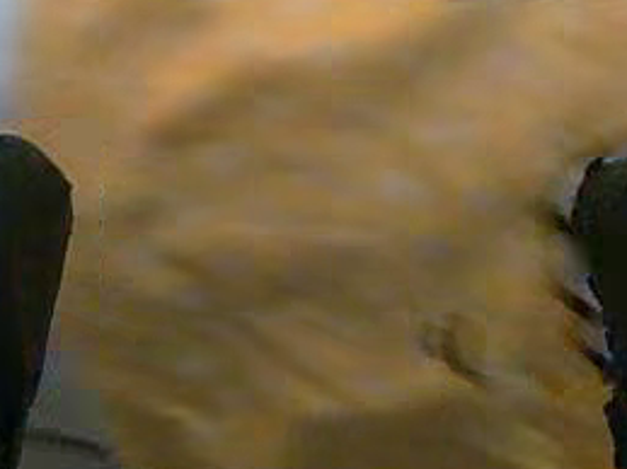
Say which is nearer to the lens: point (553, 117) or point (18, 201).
Point (18, 201).
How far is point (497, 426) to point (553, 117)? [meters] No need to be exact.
0.12 metres.
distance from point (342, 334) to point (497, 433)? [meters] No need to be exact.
0.06 metres.
